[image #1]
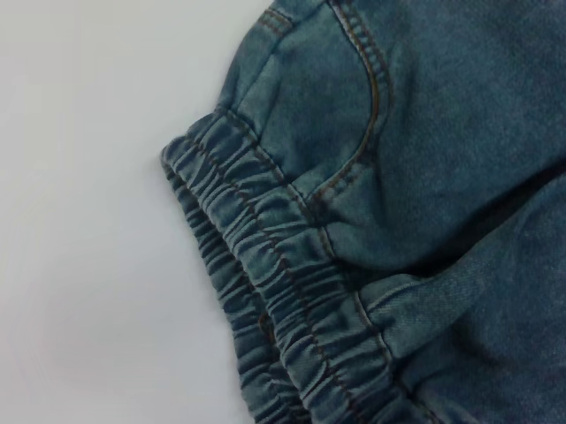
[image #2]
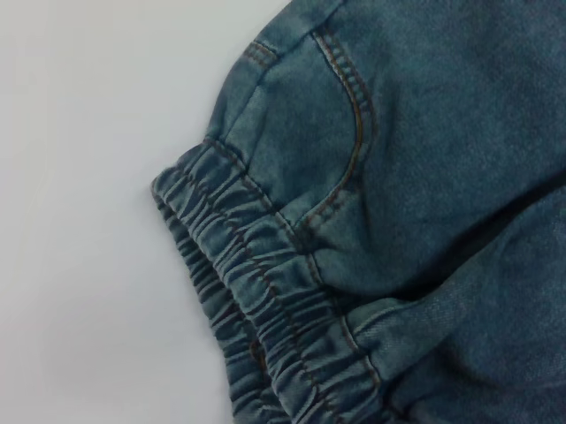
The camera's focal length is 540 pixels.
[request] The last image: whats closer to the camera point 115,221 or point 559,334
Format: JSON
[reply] {"result": "point 559,334"}
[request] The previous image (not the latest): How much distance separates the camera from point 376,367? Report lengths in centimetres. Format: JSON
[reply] {"result_cm": 22.3}
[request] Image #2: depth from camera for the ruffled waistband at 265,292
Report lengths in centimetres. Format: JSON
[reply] {"result_cm": 24.3}
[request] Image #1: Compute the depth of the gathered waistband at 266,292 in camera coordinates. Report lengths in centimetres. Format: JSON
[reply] {"result_cm": 23.6}
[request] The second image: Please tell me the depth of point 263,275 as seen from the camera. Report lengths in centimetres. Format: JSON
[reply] {"result_cm": 24.5}
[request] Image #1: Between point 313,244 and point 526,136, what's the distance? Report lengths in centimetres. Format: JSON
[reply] {"result_cm": 10.7}
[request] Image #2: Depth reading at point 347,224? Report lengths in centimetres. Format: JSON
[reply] {"result_cm": 25.3}
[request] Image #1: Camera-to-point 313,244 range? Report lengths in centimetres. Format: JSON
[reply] {"result_cm": 23.9}
